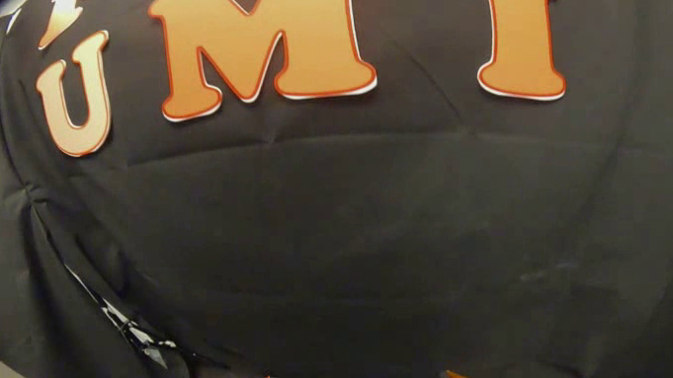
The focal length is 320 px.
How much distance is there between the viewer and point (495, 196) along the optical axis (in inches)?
20.67

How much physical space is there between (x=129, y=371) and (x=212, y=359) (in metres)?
0.317

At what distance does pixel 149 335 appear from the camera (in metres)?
0.834

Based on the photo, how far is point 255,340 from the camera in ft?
2.439

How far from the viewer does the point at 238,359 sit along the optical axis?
0.820 metres

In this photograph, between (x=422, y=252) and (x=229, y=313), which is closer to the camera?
(x=422, y=252)

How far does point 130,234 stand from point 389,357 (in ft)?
2.463

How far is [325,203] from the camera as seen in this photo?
0.561 meters

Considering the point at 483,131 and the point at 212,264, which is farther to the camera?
the point at 212,264

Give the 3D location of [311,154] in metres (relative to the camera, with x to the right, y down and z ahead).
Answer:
(-0.041, -0.067, 0.531)

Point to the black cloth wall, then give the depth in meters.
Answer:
[359, 264], 0.597 meters

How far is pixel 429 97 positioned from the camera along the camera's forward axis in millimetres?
482

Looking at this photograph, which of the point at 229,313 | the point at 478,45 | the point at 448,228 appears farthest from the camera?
the point at 229,313

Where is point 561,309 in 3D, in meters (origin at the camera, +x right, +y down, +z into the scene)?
(0.554, 0.308, 0.579)

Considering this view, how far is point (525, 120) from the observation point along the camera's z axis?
47.4 centimetres

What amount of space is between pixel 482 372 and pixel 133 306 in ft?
3.645

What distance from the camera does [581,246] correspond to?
52.6cm

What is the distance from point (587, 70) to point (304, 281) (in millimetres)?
761
